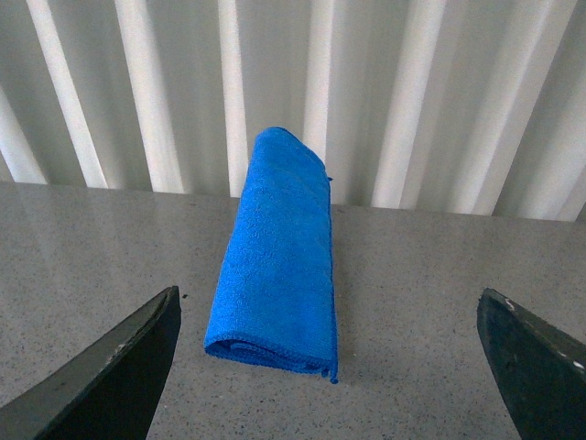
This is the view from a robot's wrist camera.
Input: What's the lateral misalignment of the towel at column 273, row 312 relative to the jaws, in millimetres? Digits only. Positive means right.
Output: -25
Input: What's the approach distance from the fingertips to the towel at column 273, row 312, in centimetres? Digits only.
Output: 15.7
